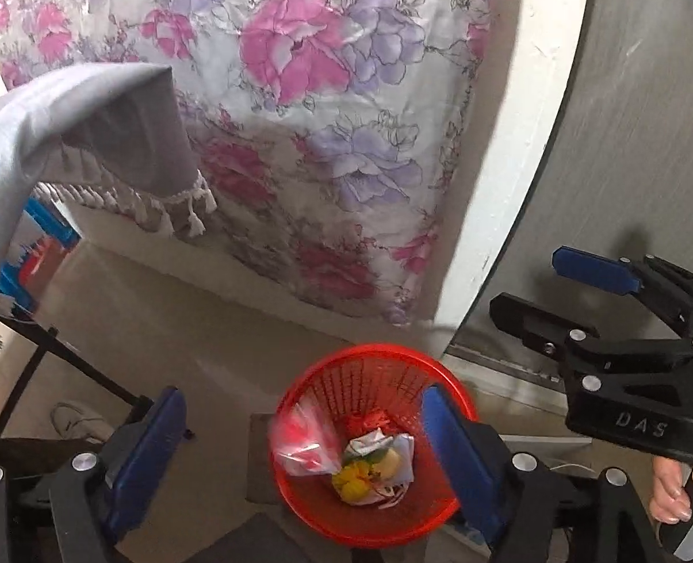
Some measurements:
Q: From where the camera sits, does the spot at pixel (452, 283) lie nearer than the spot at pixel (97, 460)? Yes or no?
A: No.
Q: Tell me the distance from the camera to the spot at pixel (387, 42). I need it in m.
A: ~0.206 metres.
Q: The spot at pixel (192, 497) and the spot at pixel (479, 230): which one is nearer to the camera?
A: The spot at pixel (479, 230).
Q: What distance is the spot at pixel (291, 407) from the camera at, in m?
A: ~0.401 metres.
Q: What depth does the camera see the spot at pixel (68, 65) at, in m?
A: ~0.315 metres.
